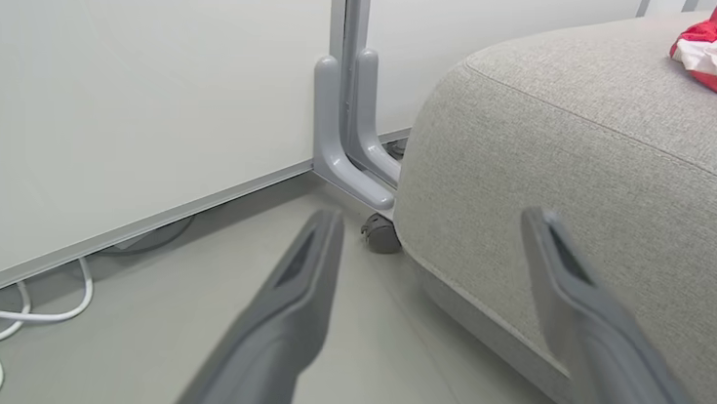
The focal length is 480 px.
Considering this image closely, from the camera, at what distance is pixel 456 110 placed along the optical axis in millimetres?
441

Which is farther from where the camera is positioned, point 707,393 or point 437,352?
point 437,352

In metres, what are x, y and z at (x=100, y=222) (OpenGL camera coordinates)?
(-0.289, -0.023, -0.599)

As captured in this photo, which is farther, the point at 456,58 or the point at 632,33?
the point at 456,58

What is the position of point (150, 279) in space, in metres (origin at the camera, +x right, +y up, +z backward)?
(-0.259, -0.098, -0.662)

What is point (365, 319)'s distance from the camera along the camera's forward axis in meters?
0.617

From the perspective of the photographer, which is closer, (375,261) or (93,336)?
(93,336)

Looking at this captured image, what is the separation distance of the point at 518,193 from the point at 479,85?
0.365 ft

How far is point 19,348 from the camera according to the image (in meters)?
0.572

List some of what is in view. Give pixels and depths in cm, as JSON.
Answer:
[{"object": "white wall panel", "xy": [67, 45], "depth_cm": 48.6}]

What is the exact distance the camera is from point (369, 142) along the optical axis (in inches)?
31.96

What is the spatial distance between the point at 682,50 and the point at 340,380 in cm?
48.1

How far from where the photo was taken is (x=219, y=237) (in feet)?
2.402

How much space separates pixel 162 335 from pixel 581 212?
484 mm

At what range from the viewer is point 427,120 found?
0.477 meters

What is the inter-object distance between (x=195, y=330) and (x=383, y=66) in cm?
47.2

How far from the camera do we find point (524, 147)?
15.03 inches

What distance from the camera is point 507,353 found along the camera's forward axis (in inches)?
19.01
